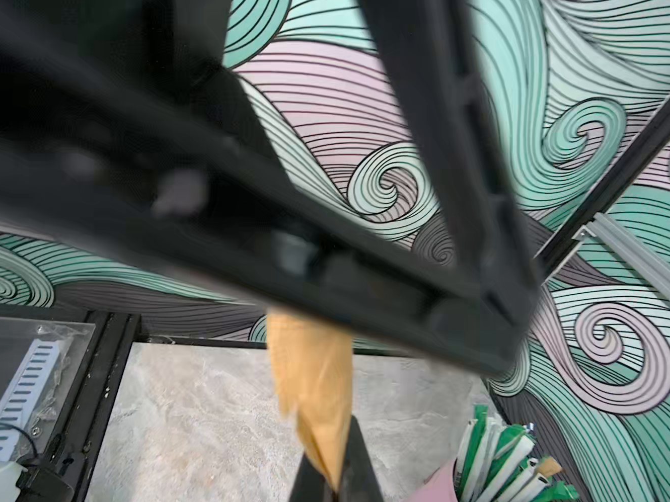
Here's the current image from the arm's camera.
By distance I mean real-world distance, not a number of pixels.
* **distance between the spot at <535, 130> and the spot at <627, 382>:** 16.0 in
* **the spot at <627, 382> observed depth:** 21.8 in
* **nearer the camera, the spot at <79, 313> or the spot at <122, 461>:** The spot at <122, 461>
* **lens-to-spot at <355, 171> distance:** 19.7 in
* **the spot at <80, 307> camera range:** 22.2 in
